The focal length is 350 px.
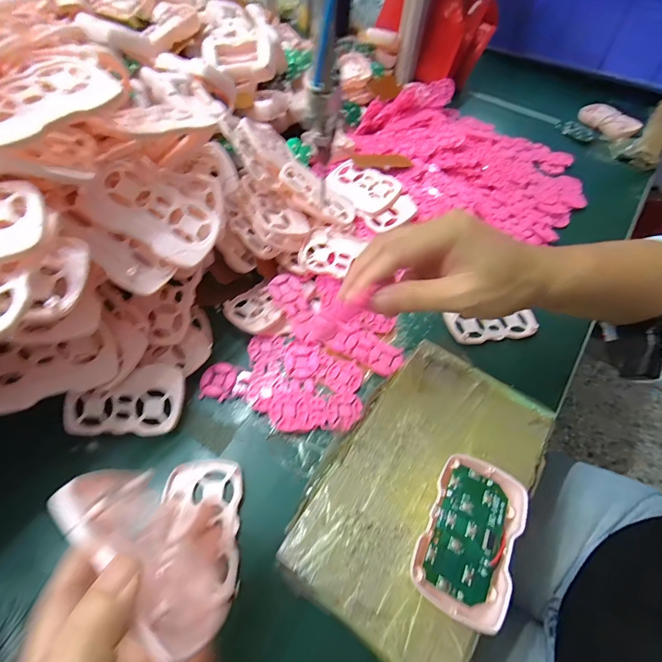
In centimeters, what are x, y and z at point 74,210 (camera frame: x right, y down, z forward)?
(-17.3, -8.2, 23.8)

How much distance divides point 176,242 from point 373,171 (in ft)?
0.834

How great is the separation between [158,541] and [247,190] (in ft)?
1.023

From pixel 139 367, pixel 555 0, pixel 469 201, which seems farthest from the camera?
pixel 555 0

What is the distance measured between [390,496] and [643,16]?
2.841 feet

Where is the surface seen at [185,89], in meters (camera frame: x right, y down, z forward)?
(-0.153, -0.254, 0.370)

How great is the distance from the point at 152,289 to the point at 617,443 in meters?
1.333

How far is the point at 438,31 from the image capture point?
0.561 m

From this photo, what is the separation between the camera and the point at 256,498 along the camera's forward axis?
10.25 inches

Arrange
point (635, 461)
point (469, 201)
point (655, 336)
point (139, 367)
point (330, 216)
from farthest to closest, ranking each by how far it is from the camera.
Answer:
1. point (635, 461)
2. point (469, 201)
3. point (330, 216)
4. point (139, 367)
5. point (655, 336)

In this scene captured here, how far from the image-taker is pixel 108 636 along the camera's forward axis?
0.117 m

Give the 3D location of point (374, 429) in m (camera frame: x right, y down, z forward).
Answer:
(0.033, 0.074, 0.267)

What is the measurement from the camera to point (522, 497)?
0.231m

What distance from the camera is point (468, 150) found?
0.481m

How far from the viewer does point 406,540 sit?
0.747 feet

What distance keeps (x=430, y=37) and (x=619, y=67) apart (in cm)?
43.9

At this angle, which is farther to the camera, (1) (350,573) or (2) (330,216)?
(2) (330,216)

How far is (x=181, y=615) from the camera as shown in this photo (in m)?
0.150

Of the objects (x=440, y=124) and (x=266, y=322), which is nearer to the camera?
(x=266, y=322)

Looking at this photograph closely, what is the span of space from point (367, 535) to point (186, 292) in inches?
9.50

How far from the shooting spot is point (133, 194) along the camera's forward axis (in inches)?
10.28

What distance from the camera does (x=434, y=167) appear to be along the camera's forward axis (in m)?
0.444

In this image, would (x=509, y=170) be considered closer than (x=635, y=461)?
Yes
